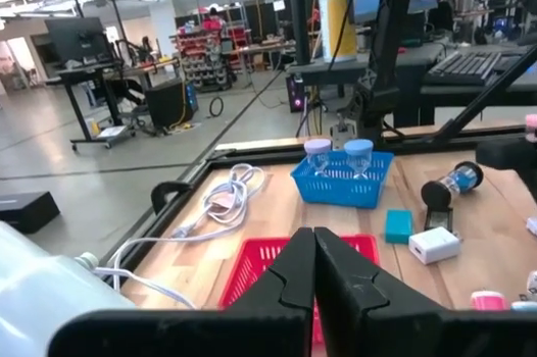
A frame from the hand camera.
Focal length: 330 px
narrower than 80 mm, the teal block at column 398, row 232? Yes.
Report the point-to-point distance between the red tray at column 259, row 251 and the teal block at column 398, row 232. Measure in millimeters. About 187 mm apart.
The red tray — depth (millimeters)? About 397 mm from the camera.
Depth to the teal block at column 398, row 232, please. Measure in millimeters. Roughly 440 mm from the viewpoint.
